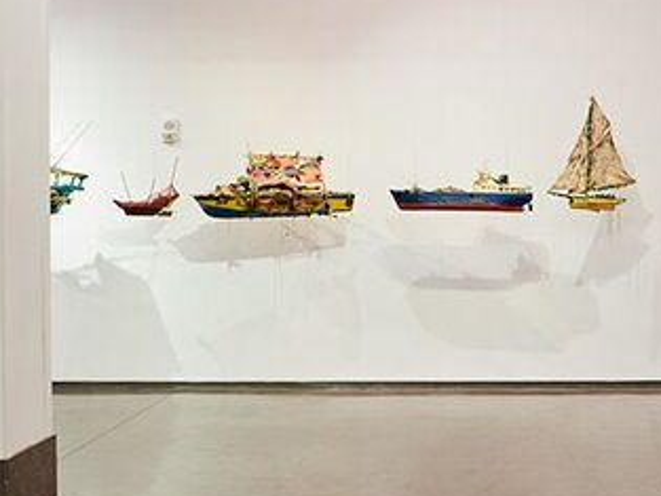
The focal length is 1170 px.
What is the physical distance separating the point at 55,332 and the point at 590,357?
4.19m

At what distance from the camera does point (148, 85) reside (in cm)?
945

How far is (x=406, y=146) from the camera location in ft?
30.2

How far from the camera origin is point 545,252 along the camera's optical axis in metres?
9.05

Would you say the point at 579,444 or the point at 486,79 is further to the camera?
the point at 486,79

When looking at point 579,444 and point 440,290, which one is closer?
point 579,444

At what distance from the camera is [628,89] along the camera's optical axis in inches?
355

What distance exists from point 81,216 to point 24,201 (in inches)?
170

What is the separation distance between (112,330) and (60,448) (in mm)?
2570

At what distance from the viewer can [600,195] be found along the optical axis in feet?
28.3

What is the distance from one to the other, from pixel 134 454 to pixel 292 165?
291cm

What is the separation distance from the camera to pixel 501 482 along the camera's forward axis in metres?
5.75

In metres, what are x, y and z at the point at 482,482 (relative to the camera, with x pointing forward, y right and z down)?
(5.76, 0.76, 1.17)

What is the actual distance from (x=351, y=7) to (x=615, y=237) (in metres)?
2.75

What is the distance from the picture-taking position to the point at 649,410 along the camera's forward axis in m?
7.93

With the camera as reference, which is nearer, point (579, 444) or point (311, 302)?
point (579, 444)

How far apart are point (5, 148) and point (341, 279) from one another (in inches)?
175

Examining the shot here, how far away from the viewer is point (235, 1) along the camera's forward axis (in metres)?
9.40

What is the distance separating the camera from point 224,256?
9341 millimetres

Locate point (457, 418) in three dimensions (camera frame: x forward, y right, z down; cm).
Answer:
(775, 85, 114)

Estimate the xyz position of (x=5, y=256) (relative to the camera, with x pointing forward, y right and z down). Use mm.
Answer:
(5039, -1338, 39)
